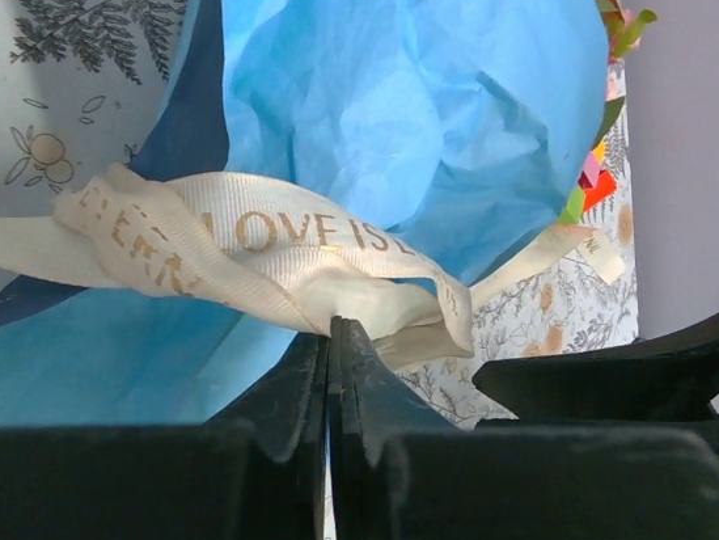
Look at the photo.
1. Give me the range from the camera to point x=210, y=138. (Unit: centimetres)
14.8 centimetres
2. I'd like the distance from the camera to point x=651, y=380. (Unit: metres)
0.221 metres
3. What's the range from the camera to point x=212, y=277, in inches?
5.0 inches
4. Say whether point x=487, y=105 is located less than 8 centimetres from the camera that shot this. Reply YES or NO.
NO
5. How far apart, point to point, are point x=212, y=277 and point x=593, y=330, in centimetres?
45.3 centimetres
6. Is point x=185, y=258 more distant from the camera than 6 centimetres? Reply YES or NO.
YES
